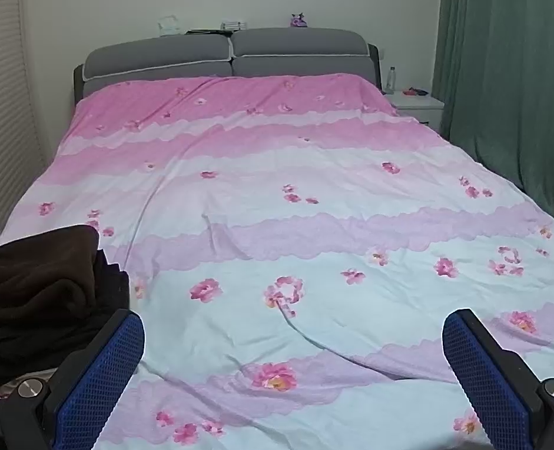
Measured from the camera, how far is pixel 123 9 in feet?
6.100

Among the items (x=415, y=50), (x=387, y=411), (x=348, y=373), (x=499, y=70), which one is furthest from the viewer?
(x=415, y=50)

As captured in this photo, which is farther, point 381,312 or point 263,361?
point 381,312

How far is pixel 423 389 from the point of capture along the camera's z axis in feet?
1.753

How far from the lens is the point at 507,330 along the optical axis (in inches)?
24.70

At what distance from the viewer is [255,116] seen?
1.517 m

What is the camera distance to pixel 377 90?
1744mm

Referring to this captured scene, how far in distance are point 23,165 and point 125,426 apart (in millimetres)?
2041

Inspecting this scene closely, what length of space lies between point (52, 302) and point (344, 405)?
502 millimetres

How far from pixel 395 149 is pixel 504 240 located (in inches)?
21.33

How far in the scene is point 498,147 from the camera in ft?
6.333

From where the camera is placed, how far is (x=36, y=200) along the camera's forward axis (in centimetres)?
100.4

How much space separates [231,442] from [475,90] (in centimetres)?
234.6

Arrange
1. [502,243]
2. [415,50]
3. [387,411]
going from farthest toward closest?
[415,50]
[502,243]
[387,411]

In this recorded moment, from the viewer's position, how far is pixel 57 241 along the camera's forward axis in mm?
606

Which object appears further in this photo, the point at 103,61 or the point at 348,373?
the point at 103,61

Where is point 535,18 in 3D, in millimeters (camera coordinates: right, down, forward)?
(1424, -1133, 1382)

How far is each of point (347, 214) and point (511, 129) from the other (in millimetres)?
1597

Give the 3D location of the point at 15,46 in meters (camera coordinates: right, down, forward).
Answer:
(-1.656, -1.083, 1.622)

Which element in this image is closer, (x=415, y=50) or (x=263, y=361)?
(x=263, y=361)

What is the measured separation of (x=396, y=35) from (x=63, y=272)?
262.5 cm

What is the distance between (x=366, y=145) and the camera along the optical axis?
4.228 ft

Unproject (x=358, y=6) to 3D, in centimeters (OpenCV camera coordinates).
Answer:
(56.0, -152.2, 215.3)
